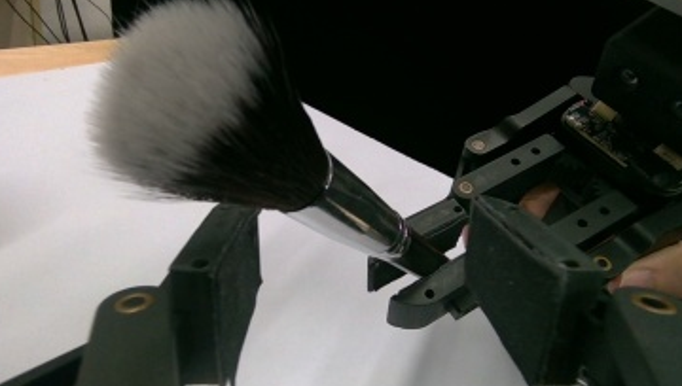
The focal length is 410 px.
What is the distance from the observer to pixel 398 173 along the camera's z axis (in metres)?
0.447

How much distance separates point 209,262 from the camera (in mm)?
71

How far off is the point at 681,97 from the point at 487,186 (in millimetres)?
61

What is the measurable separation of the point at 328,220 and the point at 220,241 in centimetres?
2.2

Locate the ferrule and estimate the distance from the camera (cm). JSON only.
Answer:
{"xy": [355, 214], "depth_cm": 7.7}

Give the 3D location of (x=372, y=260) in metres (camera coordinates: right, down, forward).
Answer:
(0.010, 0.022, 0.136)

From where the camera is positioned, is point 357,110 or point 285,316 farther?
point 357,110

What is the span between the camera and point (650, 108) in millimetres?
143

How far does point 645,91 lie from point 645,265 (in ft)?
0.198

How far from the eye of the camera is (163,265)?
0.247 m

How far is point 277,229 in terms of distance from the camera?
12.15 inches

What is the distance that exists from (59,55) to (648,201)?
554 millimetres

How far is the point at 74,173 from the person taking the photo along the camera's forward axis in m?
0.286

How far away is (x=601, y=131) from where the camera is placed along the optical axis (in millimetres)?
160

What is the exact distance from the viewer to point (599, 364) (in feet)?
0.232

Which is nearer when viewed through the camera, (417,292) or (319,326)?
(417,292)

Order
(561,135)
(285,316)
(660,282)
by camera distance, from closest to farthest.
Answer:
1. (660,282)
2. (561,135)
3. (285,316)

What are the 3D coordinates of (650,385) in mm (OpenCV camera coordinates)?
(40, 25, 54)
